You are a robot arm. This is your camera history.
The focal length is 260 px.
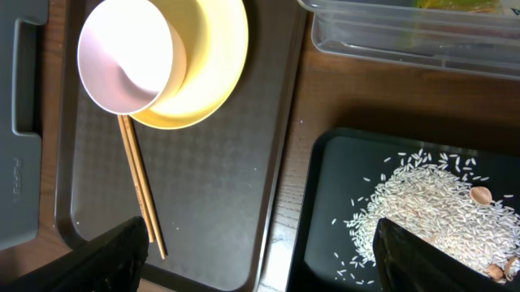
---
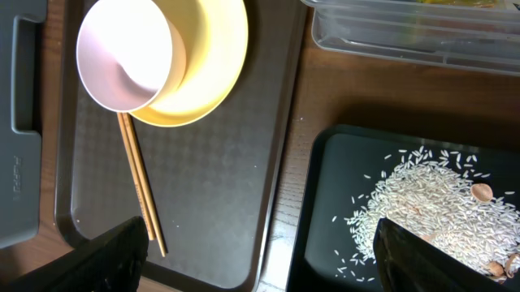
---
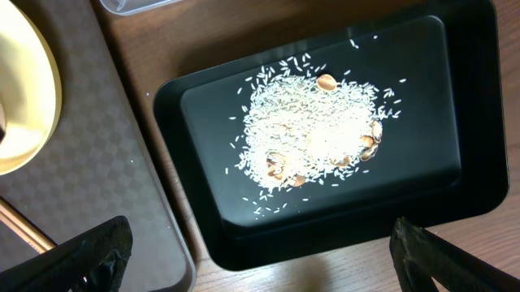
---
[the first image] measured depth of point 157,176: 0.323 m.
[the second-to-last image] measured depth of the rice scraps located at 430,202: 0.235 m.
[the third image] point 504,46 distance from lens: 0.230 m.
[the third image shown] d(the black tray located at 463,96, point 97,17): 0.336 m.
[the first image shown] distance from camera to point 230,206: 0.298 m.
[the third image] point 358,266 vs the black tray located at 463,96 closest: The black tray located at 463,96.
